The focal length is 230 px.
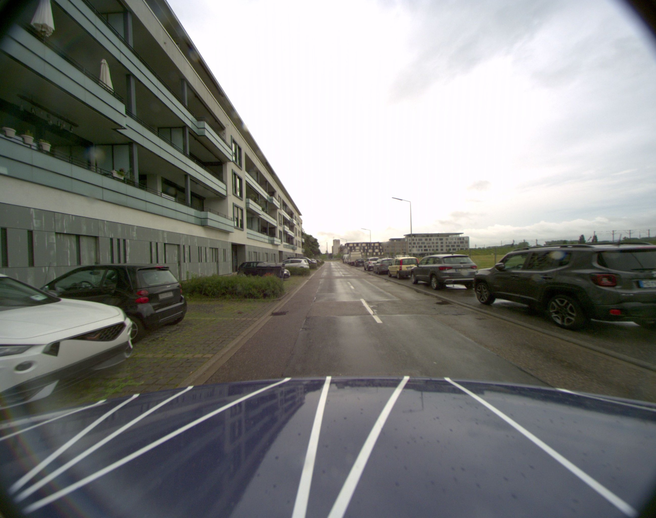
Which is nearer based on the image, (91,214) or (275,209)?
(91,214)

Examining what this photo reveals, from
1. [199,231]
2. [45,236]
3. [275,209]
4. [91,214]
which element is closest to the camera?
[45,236]

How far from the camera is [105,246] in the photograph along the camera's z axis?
10.3m

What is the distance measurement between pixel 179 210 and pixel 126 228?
4.51 m

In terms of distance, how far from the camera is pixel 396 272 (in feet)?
53.7

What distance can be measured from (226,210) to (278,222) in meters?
21.8

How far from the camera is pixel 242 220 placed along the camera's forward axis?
87.0ft

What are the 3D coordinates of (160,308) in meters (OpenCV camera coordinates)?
(-3.61, 0.99, 4.92)

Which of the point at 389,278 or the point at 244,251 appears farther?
the point at 244,251

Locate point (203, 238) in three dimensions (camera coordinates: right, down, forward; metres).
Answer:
(-9.96, -1.83, 18.30)

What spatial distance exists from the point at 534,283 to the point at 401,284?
8928 millimetres

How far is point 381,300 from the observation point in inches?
359

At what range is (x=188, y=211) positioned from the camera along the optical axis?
1650 centimetres

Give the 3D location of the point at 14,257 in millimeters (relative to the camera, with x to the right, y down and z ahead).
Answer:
(-10035, -120, 7339)

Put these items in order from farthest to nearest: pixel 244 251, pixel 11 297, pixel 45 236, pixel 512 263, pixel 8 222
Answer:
pixel 244 251, pixel 45 236, pixel 8 222, pixel 512 263, pixel 11 297

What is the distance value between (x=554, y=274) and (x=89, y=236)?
1555 cm

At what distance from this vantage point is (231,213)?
77.1 feet

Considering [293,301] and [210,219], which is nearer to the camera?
[293,301]

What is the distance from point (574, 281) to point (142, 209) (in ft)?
56.0

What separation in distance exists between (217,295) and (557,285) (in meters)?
10.3

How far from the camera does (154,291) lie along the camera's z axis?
531 cm

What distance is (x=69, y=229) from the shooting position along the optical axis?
892 cm

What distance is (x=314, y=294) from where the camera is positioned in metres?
11.0
